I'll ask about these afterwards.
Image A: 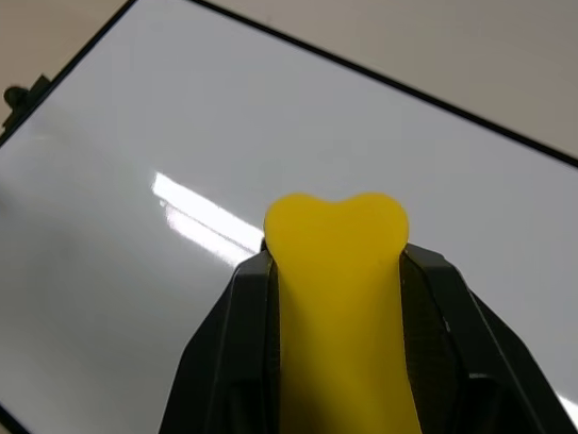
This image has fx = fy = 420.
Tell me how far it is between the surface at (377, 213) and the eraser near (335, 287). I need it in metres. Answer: 0.021
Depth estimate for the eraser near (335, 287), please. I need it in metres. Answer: 0.093
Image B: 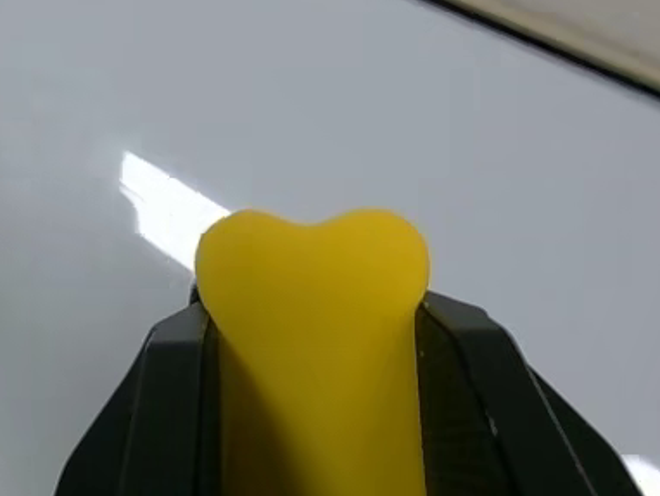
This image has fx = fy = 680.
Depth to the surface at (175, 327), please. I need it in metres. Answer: 0.084
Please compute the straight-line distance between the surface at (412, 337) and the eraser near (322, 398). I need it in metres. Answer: 0.015
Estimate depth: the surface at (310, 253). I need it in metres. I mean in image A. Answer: 0.095
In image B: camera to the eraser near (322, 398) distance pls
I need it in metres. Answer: 0.089
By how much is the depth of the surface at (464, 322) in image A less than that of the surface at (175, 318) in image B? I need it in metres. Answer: 0.022
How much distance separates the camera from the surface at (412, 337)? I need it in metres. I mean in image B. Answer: 0.094
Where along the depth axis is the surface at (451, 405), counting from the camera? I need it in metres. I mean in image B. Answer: 0.078
